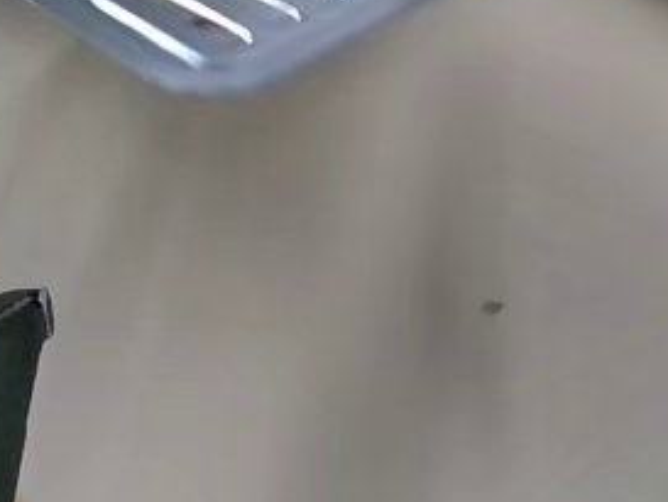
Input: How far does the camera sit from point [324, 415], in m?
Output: ~0.228 metres
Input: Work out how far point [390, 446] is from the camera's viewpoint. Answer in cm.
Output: ~22.2 centimetres
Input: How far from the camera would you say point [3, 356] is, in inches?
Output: ~3.6 inches
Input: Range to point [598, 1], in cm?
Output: ~33.9 centimetres
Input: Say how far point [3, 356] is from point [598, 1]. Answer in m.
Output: ~0.295 metres
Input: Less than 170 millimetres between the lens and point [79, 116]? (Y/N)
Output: N
